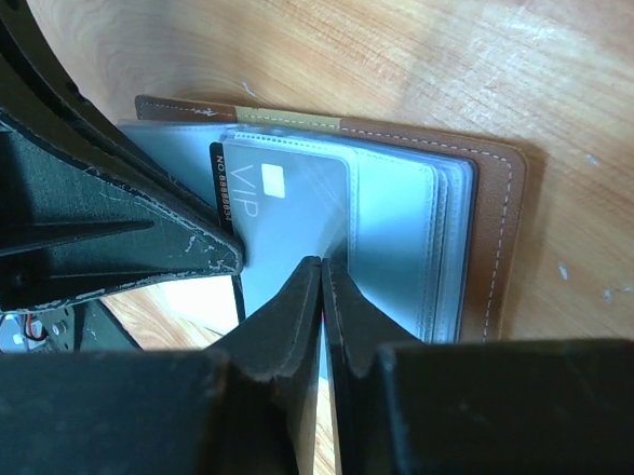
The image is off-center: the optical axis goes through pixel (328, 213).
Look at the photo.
How far and in which direction is the grey VIP card from the gripper's fingertips? Give it as x, y, z in mm using camera axes x right, y up, z backward.
(-10, 26, -2)

